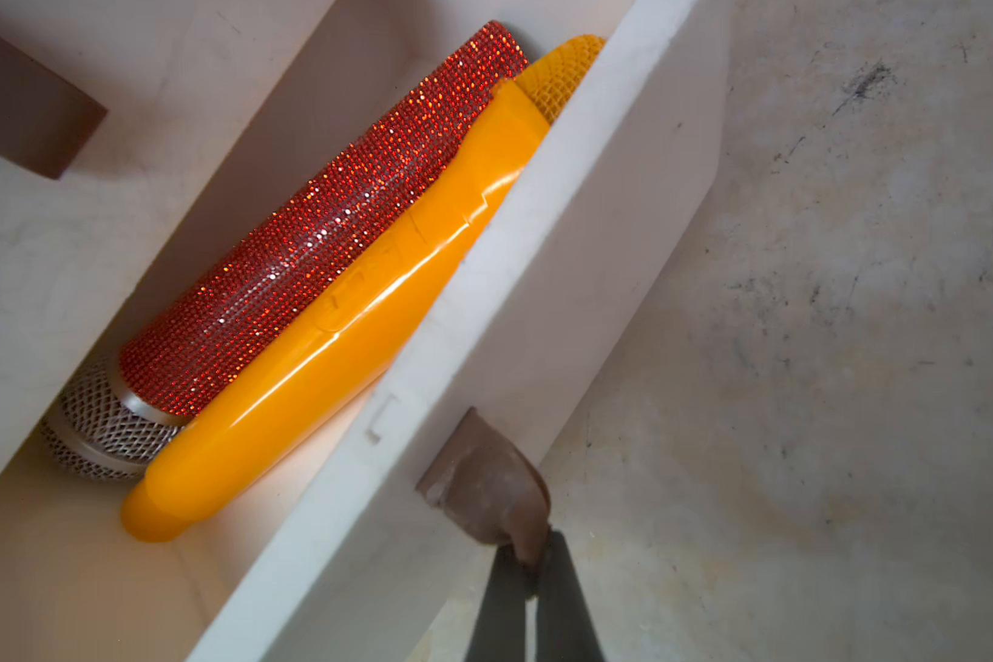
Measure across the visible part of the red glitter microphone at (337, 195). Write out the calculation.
Actual span ≈ 23.3 cm
Opposite edges: (64, 468), (505, 28)
Apparent span = sqrt((505 - 64)^2 + (468 - 28)^2) = 623 px
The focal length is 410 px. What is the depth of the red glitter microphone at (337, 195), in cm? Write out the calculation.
Distance from the camera = focal length * actual span / apparent span = 410 * 23.3 / 623 = 15.3 cm
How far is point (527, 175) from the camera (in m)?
0.075
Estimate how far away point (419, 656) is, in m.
0.209
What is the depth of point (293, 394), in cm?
15.1
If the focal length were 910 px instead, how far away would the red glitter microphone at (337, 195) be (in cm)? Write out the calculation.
Distance from the camera = focal length * actual span / apparent span = 910 * 23.3 / 623 = 34.0 cm
